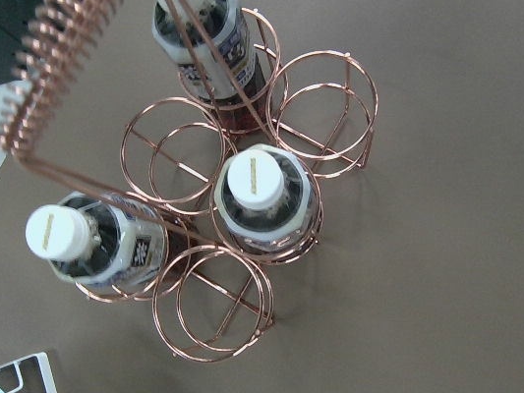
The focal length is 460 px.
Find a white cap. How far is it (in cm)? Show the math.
Location: (254, 175)
Edge pixels: (242, 152), (269, 206)
Apparent span = √((269 - 242)² + (206 - 152)²) = 60 px
Actual span ≈ 3.3 cm
Depth = focal length · actual span / apparent span = 460 · 3.3 / 60 = 25.3 cm
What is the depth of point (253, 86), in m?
0.391
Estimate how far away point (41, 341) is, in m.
0.472
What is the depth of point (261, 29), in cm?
49.0
